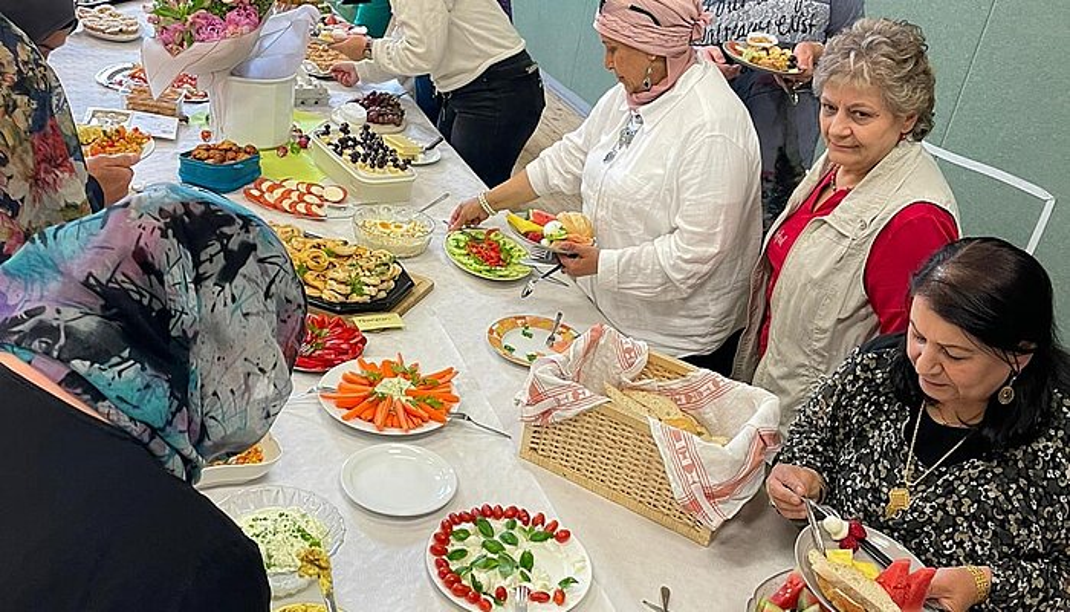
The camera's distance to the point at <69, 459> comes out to 1.6 metres.
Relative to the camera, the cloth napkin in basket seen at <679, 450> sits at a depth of 2.4 metres.
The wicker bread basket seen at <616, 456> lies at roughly 2.5 metres from the camera.
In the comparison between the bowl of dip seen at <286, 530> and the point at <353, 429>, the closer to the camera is the bowl of dip seen at <286, 530>.
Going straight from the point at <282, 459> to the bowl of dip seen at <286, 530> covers 0.3 metres.
